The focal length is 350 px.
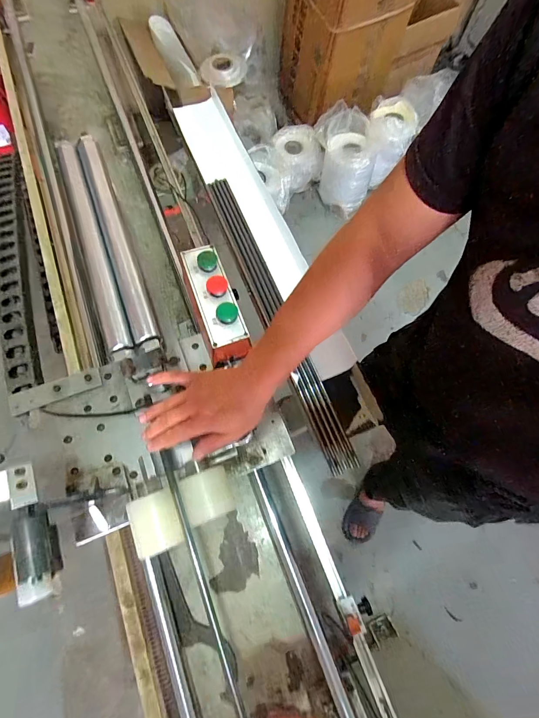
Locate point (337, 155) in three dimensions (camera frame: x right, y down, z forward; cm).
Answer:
(32.4, -96.9, 165.3)

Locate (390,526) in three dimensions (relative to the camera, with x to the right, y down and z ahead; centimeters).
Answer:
(48.1, 66.4, 138.2)

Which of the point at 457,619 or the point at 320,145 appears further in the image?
the point at 320,145

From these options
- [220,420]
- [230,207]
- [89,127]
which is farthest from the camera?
[89,127]

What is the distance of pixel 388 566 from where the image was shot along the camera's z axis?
1.300 metres

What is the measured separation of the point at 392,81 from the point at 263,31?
77.9 centimetres

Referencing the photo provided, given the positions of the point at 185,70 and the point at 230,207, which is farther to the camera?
the point at 185,70

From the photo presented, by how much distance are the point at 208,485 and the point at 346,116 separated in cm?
171.9

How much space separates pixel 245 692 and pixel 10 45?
215.7 cm

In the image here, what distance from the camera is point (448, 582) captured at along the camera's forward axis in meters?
1.264

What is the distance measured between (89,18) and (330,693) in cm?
212.5

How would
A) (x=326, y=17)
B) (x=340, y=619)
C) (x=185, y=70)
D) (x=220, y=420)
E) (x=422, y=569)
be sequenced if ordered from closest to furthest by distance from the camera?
1. (x=220, y=420)
2. (x=340, y=619)
3. (x=422, y=569)
4. (x=326, y=17)
5. (x=185, y=70)

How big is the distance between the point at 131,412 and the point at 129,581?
1.000 feet

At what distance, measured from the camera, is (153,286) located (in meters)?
0.840

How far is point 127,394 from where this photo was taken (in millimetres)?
676

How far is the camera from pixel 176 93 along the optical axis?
158.4 centimetres

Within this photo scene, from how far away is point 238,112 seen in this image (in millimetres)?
1783

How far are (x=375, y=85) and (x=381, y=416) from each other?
211.4 cm

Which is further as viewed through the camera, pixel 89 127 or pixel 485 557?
pixel 485 557

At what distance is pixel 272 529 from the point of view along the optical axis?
0.687 metres

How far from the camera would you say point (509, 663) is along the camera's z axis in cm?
113.3

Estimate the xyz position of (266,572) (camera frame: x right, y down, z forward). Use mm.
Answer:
(-5, 405, 660)

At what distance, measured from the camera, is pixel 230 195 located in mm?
897
